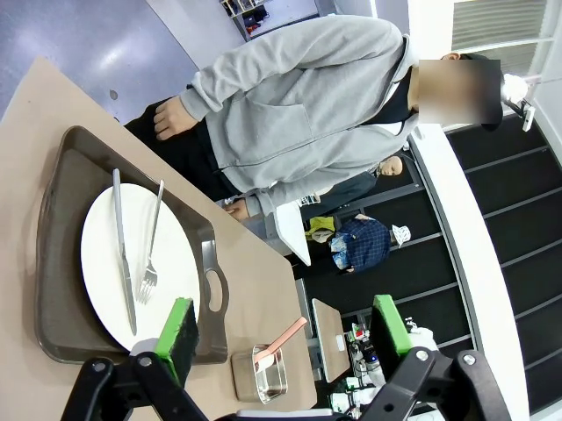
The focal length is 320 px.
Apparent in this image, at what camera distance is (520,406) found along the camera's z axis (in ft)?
8.061

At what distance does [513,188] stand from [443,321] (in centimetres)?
191.8

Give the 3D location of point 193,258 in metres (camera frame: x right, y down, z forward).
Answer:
(-0.153, 0.076, 0.547)

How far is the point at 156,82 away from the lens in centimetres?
224.6

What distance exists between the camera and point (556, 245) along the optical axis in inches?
110.90

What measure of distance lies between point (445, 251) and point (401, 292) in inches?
31.00

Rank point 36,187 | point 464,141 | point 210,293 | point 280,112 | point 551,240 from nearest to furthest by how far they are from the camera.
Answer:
point 36,187 → point 210,293 → point 280,112 → point 551,240 → point 464,141

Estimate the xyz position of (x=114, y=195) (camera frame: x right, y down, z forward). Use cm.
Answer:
(-22.0, -2.7, 38.6)

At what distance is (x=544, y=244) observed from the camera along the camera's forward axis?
2897mm

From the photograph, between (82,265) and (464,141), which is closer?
(82,265)

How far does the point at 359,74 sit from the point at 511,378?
390.0 cm

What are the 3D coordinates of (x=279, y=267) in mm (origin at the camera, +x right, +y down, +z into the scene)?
(-1, 186, 1138)

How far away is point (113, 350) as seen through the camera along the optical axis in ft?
1.090

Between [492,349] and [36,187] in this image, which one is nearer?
[36,187]

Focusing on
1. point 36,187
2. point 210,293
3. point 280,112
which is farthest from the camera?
point 280,112

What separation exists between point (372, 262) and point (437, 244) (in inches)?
50.24

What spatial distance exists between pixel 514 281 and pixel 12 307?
4151mm

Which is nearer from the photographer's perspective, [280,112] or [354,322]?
[280,112]

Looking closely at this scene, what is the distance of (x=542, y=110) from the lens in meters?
3.079

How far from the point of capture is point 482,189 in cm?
347.1

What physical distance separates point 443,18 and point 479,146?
6.452ft

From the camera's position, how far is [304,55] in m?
0.605

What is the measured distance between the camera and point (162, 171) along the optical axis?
0.567 meters
